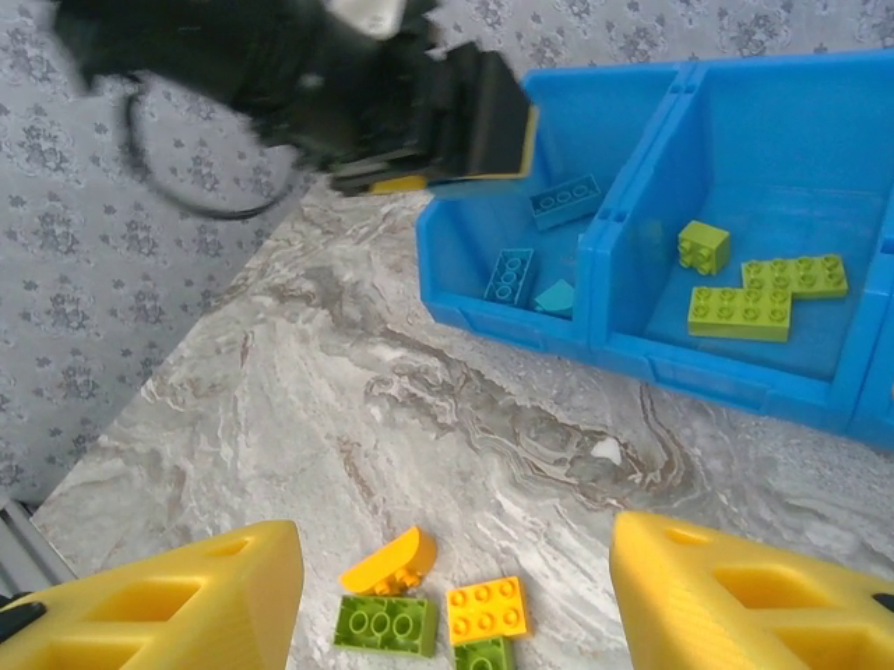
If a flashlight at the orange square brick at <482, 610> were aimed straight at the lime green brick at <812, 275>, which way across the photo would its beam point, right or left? right
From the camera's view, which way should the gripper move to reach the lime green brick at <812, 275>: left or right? right
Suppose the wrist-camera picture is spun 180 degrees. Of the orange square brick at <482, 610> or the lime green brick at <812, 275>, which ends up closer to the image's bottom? the lime green brick
